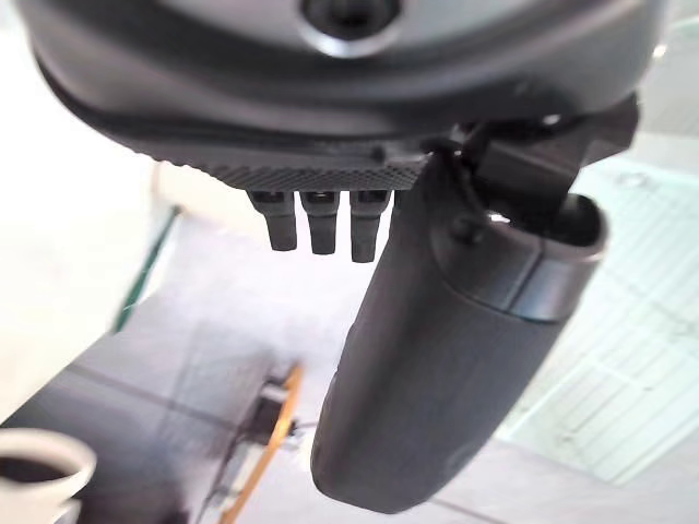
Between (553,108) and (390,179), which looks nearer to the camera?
(553,108)

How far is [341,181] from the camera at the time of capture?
0.273 feet

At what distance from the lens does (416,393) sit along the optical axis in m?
0.055

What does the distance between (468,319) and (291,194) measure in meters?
0.111

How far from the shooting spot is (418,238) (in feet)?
0.171

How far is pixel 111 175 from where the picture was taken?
1.006 feet

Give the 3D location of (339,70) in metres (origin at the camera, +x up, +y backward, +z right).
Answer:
(0.025, -0.041, -0.001)

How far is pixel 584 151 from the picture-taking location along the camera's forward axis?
0.155 feet

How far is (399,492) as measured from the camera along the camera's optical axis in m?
0.066

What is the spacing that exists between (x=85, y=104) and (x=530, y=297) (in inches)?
2.79

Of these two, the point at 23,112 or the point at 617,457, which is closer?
the point at 23,112

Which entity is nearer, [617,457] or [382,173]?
[382,173]

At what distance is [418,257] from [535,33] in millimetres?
30

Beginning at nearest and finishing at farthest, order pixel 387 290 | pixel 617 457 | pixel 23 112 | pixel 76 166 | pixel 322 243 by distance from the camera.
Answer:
pixel 387 290 < pixel 322 243 < pixel 23 112 < pixel 76 166 < pixel 617 457

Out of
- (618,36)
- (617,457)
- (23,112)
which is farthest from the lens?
(617,457)

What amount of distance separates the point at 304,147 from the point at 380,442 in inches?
2.13

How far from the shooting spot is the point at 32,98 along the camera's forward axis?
0.848 ft

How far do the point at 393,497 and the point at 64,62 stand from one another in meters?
0.091

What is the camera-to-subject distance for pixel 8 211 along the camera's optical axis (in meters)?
0.227

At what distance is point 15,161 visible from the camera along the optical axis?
0.808ft

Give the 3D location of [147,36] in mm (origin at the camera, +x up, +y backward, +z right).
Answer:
(28, -39, -24)

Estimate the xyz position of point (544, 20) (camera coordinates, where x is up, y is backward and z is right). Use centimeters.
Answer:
(2.8, -3.6, 2.1)

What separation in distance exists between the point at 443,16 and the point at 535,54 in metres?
0.012
